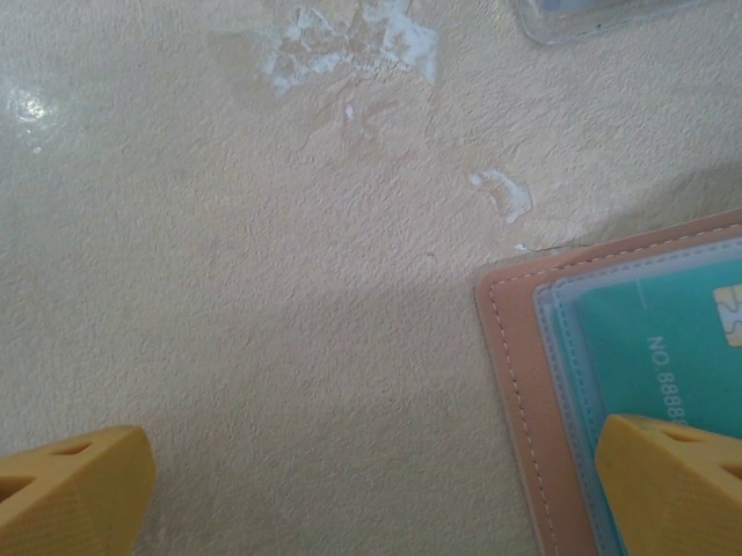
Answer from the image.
Query: Left or right in the image: which way should the teal card be moved to line up with the gripper?
(a) left
(b) right
Result: (a)
Query: Which sideways direction, as seen in the image, moves the gripper toward the card holder near (537, 304)?
(a) right
(b) left
Result: (a)
